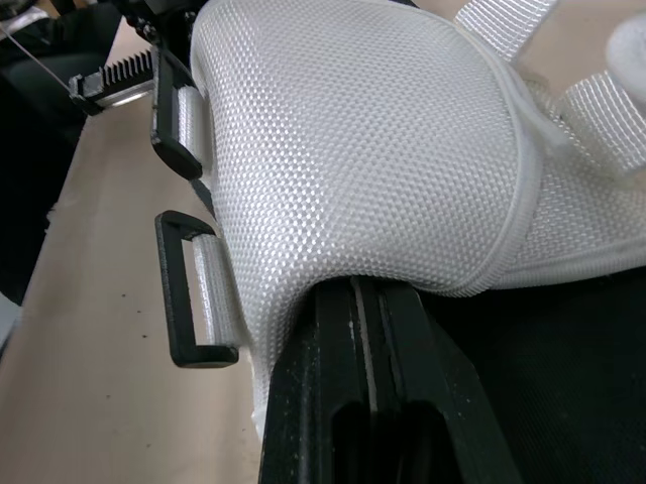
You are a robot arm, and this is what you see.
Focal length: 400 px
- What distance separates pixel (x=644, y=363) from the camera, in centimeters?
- Estimated at 8.5 cm.
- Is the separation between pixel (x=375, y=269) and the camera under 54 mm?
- No
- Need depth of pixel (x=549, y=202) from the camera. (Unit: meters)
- Maybe 0.093 m.
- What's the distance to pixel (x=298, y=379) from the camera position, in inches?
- 2.4 in, roughly.
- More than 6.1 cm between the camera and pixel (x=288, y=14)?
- Yes
